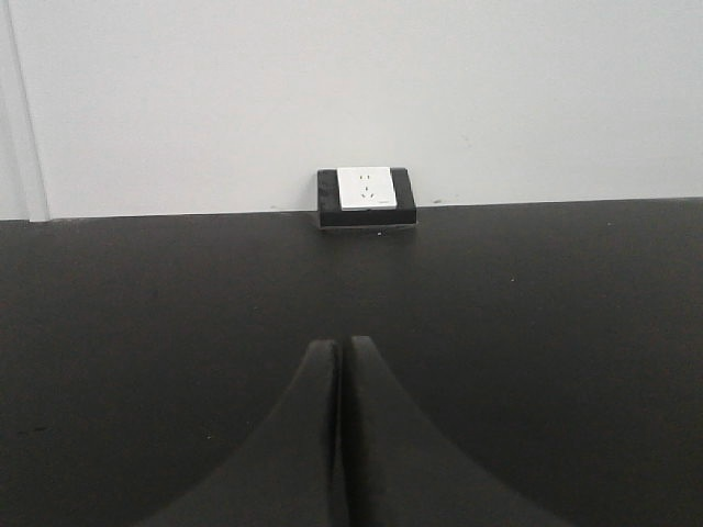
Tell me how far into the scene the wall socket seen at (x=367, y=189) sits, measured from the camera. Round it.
83 centimeters
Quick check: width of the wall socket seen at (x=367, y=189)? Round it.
8 centimeters
